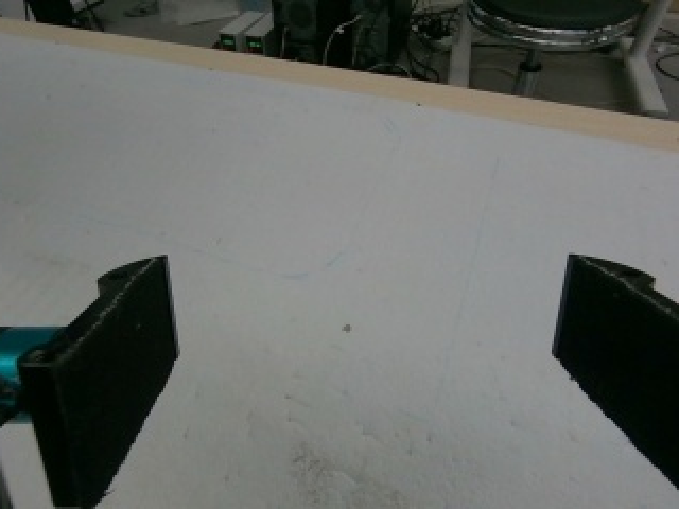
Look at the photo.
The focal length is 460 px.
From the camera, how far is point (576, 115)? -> 383 mm
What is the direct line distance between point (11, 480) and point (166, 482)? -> 67 mm
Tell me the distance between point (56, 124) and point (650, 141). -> 476 mm
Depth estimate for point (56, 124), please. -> 373 mm
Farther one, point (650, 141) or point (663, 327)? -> point (650, 141)
